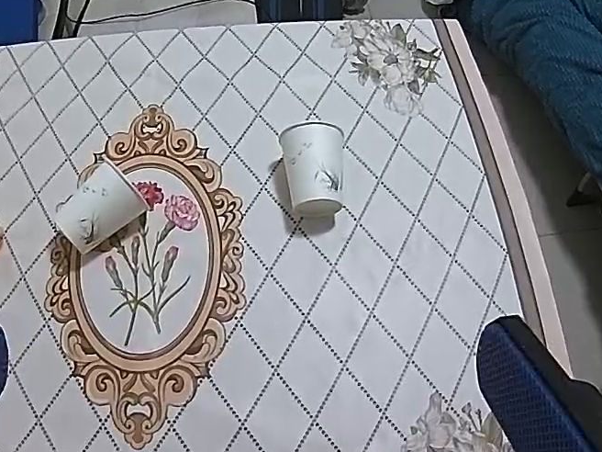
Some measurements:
Input: What's the grasp width for the white paper cup at x=309, y=144?
A) 6 centimeters B) 3 centimeters C) 9 centimeters D) 4 centimeters
Output: A)
Input: In the real world, how long is the white paper cup at x=309, y=144?
A) 10 centimeters B) 7 centimeters
Output: A)
